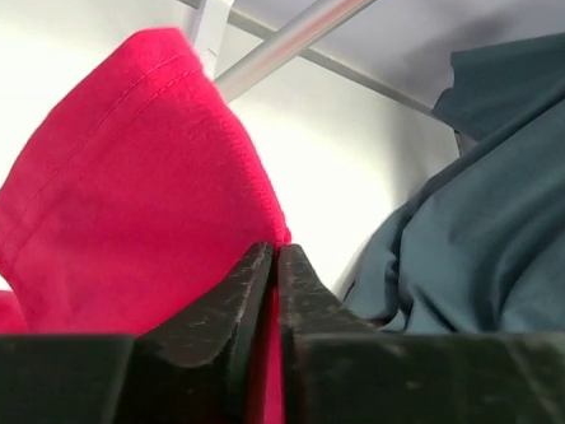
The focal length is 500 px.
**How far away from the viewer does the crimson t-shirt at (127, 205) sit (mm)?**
165 mm

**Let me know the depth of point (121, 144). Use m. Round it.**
0.16 m

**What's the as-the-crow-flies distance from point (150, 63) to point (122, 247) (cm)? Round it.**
6 cm

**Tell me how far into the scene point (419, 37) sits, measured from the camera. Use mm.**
701 mm

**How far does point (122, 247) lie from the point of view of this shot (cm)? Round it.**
17 cm

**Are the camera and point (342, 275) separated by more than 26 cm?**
yes

